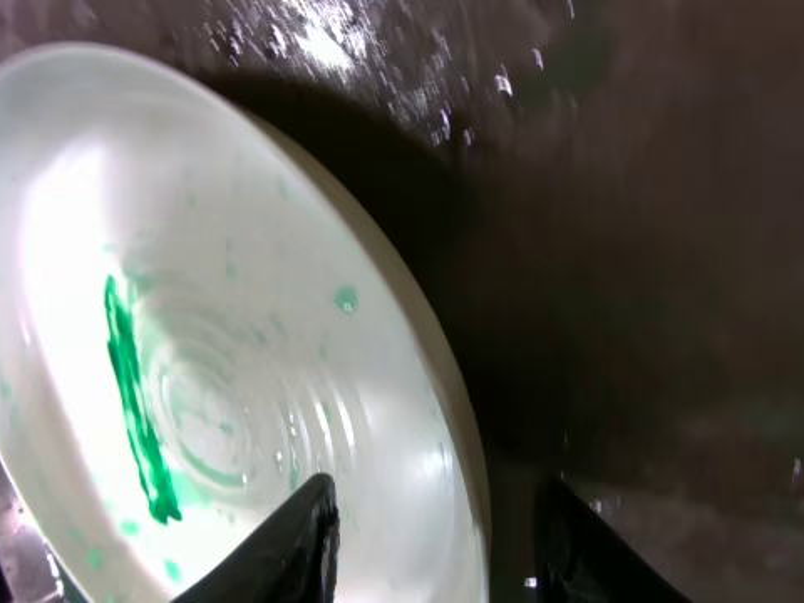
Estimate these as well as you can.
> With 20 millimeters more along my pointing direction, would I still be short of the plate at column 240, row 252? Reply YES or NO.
YES
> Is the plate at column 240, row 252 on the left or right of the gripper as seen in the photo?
left
